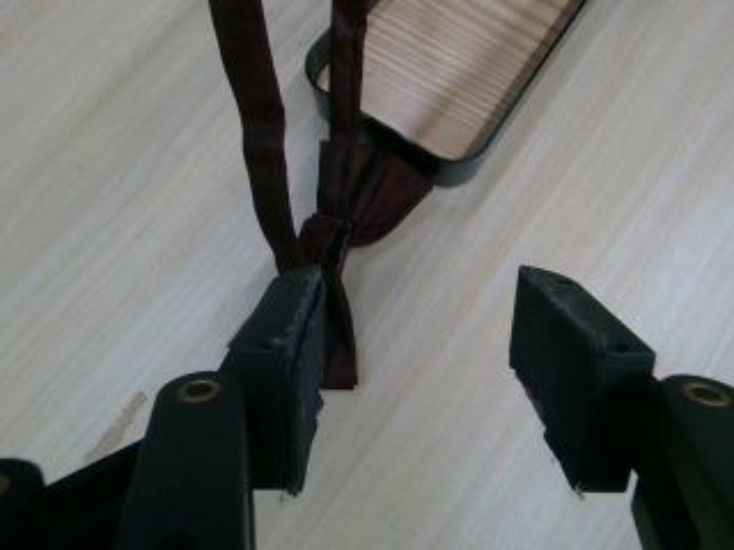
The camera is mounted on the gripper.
Prompt: Give me the range from the camera to the point at (592, 67). Measure in centimeters.
Response: Approx. 27cm

Prompt: i need the depth for the point at (180, 351)
Measure in centimeters.
Response: Approx. 24cm

Prompt: what is distance of the point at (537, 186) to the camera
Measure in centimeters.
Response: Approx. 25cm

Prompt: Is the point at (540, 393) farther from the camera than the point at (430, 108), or is it the other way around?
Response: The point at (430, 108)

Prompt: How far does the camera sit from the point at (666, 250), in centimeters?
Response: Approx. 24cm

Prompt: How far into the scene is the point at (313, 198), counting from the camera, in centimeters?
Response: Approx. 25cm

Prompt: Straight-line distance, the point at (180, 351) to the point at (666, 250), in centimeters?
Response: Approx. 24cm

